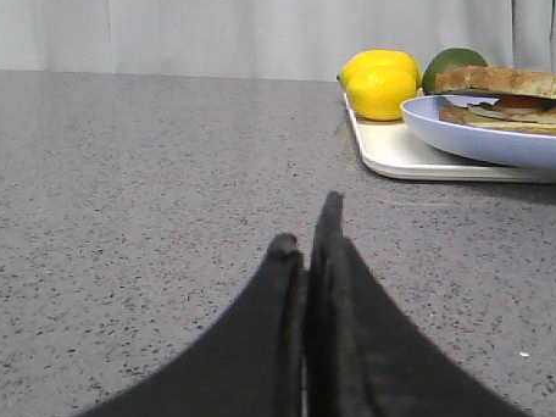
If the lemon at (378, 90) is dragged toward the sandwich at (543, 103), which side of the lemon at (378, 90) trails, right or left?
[A] right
[B] left
Answer: [B] left
After a quarter turn to the right, which edge would the lemon at (378, 90) be closer to, the top or bottom?
[A] bottom
[B] top
Answer: [A] bottom
Suppose the lens faces north horizontally: is the sandwich at (543, 103) more to the west or east of the image centre?
[A] east
[B] west
Answer: [A] east
